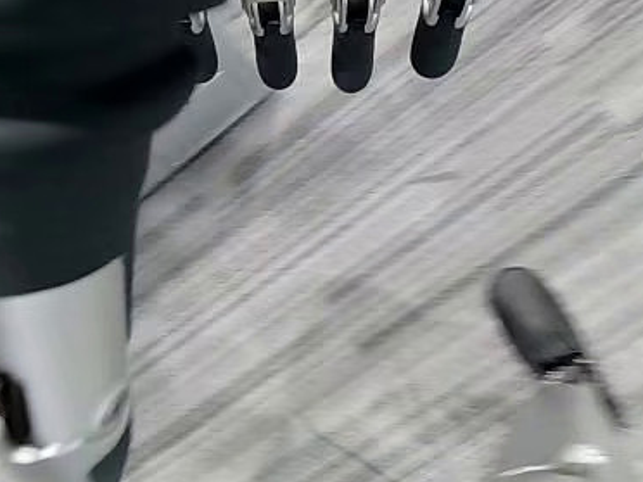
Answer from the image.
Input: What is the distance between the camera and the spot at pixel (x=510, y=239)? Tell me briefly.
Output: The estimated depth of the spot at pixel (x=510, y=239) from the camera is 24.1 inches.
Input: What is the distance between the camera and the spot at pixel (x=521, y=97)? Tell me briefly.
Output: From the lens, the spot at pixel (x=521, y=97) is about 24.6 inches away.
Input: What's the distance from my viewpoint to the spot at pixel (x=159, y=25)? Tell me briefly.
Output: The distance from the camera to the spot at pixel (x=159, y=25) is 2.2 inches.
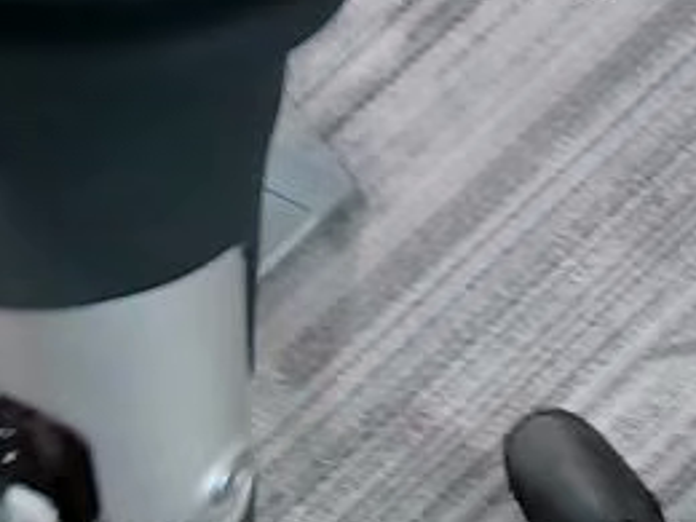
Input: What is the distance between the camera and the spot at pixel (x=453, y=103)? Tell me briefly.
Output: The estimated depth of the spot at pixel (x=453, y=103) from the camera is 22.6 inches.
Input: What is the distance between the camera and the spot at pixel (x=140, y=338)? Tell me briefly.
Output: From the lens, the spot at pixel (x=140, y=338) is about 3.2 inches away.
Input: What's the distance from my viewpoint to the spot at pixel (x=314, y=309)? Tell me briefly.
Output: The distance from the camera to the spot at pixel (x=314, y=309) is 23.0 inches.
